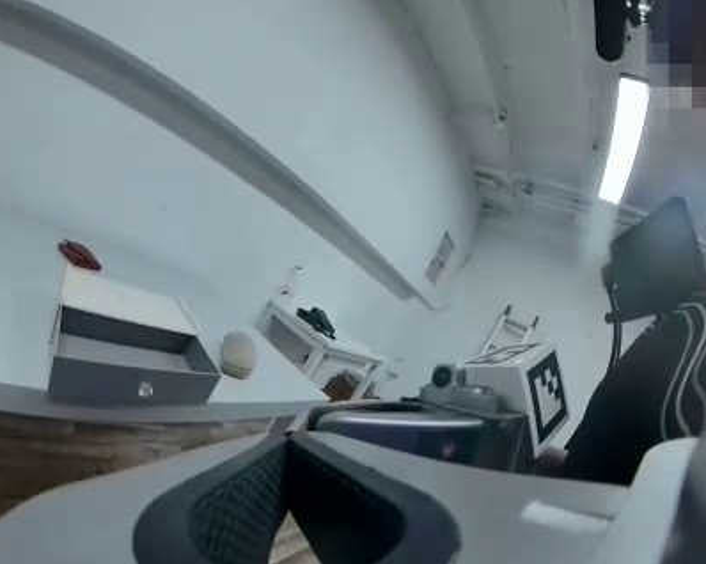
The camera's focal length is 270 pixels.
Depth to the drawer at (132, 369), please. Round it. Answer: approximately 23 centimeters
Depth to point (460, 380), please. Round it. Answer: approximately 20 centimeters
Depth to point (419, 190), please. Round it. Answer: approximately 235 centimeters
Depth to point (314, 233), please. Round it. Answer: approximately 180 centimeters
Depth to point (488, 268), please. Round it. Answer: approximately 361 centimeters
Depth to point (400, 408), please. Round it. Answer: approximately 19 centimeters
